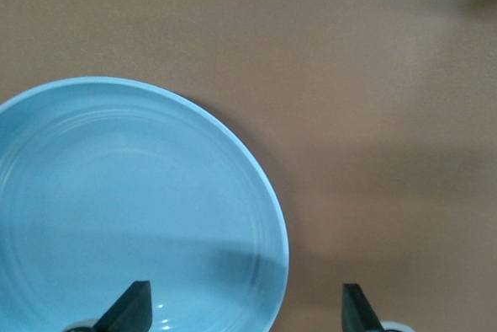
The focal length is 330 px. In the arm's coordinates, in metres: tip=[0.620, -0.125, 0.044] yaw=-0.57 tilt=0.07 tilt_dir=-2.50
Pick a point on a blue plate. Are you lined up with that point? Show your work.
Blue plate: pixel (128, 185)
Going straight down, the gripper lands at: (254, 258)
Error right in the image ≈ -0.077 m
Error up in the image ≈ 0.046 m
Image right, in the arm's axes = (cos(yaw), sin(yaw)) = (cos(-0.57), sin(-0.57)) = (0.842, -0.540)
Image up, in the arm's axes = (-sin(yaw), cos(yaw)) = (0.540, 0.842)
Move = error right × image right + error up × image up = -0.077 × (0.842, -0.540) + 0.046 × (0.540, 0.842) = (-0.040, 0.080) m
New position = tip + move = (0.620, -0.125) + (-0.040, 0.080) = (0.580, -0.045) m
Distance to move = √((-0.040)² + 0.080²) = 0.089 m
Lined up (within 0.02 m)? 0.089 ≥ 0.02, so no
